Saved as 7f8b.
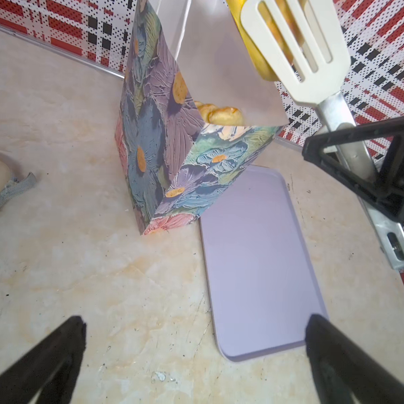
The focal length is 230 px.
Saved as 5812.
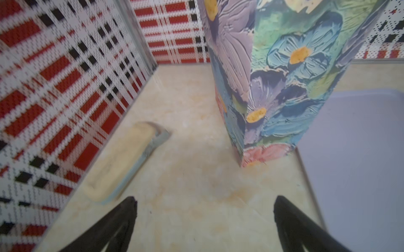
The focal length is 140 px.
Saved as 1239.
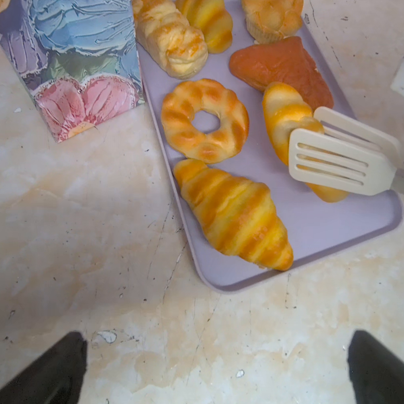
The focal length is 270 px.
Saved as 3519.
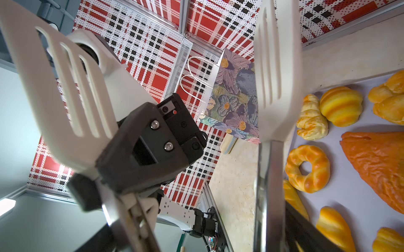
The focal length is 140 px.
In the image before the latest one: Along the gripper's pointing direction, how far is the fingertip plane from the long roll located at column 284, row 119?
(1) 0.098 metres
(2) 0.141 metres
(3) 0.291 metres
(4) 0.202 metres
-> (4)
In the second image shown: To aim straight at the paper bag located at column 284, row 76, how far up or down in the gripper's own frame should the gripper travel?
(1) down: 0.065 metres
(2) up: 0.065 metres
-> (2)
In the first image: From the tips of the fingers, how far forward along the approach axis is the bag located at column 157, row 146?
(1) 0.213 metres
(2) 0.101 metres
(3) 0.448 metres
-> (1)
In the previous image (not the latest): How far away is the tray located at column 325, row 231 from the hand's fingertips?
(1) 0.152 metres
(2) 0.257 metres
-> (2)
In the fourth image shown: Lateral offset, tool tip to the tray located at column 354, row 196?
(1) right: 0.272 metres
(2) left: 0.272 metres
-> (1)
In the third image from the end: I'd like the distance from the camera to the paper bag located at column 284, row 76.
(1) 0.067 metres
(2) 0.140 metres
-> (2)
